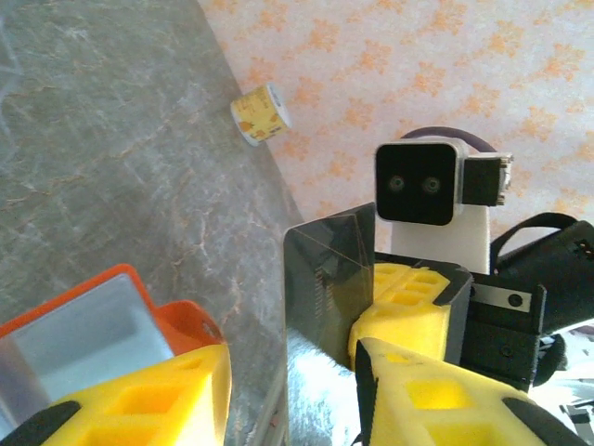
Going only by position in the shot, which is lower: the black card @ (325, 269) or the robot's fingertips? the robot's fingertips
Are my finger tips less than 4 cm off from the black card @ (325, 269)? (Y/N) Y
